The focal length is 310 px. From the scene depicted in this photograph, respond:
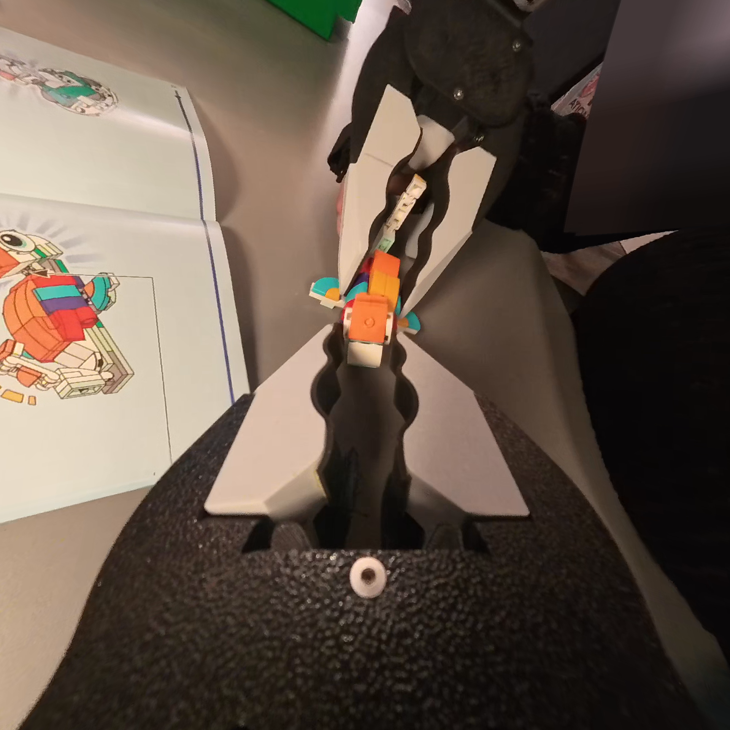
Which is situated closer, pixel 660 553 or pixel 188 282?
pixel 188 282

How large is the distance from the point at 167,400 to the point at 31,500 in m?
0.046

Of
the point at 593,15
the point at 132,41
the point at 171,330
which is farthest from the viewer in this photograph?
the point at 593,15

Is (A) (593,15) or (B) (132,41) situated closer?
(B) (132,41)

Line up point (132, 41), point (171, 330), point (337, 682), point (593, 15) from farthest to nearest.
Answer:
point (593, 15), point (132, 41), point (171, 330), point (337, 682)

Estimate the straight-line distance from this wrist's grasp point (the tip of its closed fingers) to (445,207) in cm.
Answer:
8.8

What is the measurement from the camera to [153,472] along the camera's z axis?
0.365 ft

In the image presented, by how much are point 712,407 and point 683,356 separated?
0.037m

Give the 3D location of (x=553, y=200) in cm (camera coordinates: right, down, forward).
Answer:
(18.7, -16.3, 30.4)

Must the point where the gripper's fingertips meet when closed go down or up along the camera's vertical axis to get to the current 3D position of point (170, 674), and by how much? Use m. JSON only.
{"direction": "down", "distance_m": 0.056}

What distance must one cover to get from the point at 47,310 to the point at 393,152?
163 millimetres

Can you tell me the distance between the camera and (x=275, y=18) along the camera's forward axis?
299 mm

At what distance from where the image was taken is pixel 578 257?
209.2cm

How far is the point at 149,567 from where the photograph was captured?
5.4cm

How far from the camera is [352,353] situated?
144mm

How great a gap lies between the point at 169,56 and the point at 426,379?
0.286 meters

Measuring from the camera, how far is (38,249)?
11.5 centimetres

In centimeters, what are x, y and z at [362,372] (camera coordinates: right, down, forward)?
(-0.1, 0.4, 17.2)

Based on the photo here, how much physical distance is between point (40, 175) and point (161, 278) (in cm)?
6.6

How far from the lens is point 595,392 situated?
0.258m

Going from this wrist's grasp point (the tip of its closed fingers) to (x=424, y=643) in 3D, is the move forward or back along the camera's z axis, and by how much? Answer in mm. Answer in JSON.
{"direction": "back", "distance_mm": 109}

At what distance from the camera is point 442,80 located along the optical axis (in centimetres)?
15.3

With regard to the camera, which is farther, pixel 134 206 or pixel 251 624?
pixel 134 206

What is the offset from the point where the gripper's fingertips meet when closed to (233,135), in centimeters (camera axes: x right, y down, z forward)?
(-8.8, -13.8, 5.2)

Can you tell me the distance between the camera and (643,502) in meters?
0.212

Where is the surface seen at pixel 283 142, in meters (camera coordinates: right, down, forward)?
(-0.060, -0.164, 0.225)

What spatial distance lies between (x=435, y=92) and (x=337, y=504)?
0.680ft
